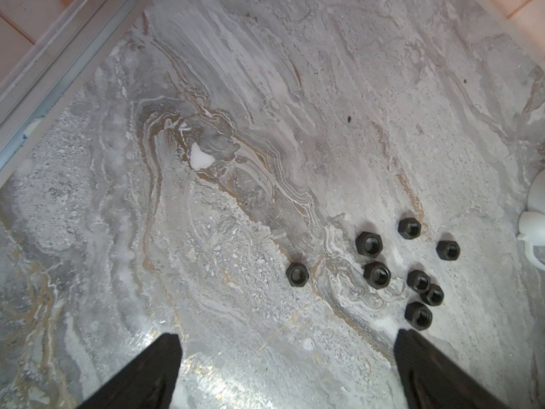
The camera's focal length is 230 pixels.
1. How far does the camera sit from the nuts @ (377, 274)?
Roughly 20.6 centimeters.
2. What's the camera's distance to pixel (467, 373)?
Roughly 21.5 centimeters.
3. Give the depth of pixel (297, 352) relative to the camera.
Roughly 19.7 centimeters.
